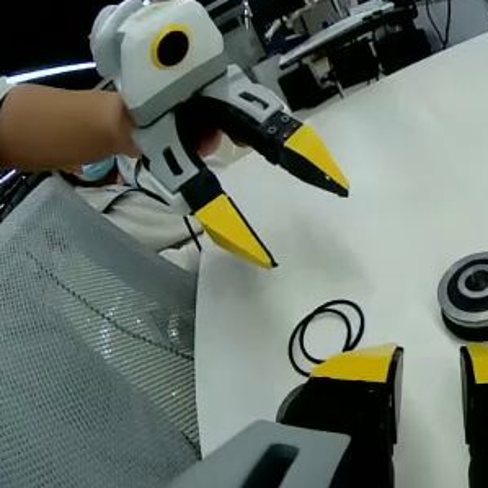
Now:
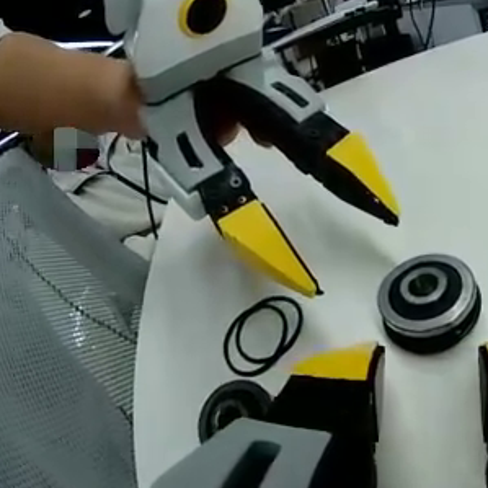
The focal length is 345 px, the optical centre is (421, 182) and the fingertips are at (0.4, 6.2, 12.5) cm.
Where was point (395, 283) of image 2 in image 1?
[453, 279]
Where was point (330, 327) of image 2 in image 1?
[391, 325]
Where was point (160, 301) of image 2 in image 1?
[213, 309]
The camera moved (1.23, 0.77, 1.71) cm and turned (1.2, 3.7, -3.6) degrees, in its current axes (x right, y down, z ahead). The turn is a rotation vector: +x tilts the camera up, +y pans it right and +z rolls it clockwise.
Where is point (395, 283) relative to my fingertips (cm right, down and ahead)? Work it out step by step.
Match in image 1: (453, 279)
Lens distortion: small
With the camera's turn undone = (453, 279) rotated by (-1.2, -3.7, 3.6) degrees = (424, 288)
Parallax in x = 424 - 395 = 29 px
Pixels from centre = 424 - 421 = 3 px
Depth = (focal length · move right - pixels from centre · move ahead) / parallax = (345 · 1.23 - 3 · 1.71) / 29 = (424.35 - 5.13) / 29 = 419.22 / 29 = 14.5 cm
Right of the camera = (x - centre x) · depth / focal length = (395 - 421) · 14.5 / 345 = -1.1 cm
Down from the camera = (y - centre y) · depth / focal length = (283 - 182) · 14.5 / 345 = 4.2 cm
From the fingertips = (right, down, depth) - fingertips = (-1.1, 4.2, 14.5) - (0.4, 6.2, 12.5) = (-1.5, -2.0, 2.0) cm
Would closing now pinch that exact spot? no
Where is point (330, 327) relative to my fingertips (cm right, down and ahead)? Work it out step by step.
Match in image 1: (391, 325)
Lens distortion: too large to triangulate
Depth by eye ≈ 15.2 cm
Right of the camera ≈ -4.4 cm
Down from the camera ≈ 7.0 cm
From the fingertips = (right, down, depth) - fingertips = (-4.4, 7.0, 15.2) - (0.4, 6.2, 12.5) = (-4.8, 0.8, 2.7) cm
Would closing now pinch that exact spot? no
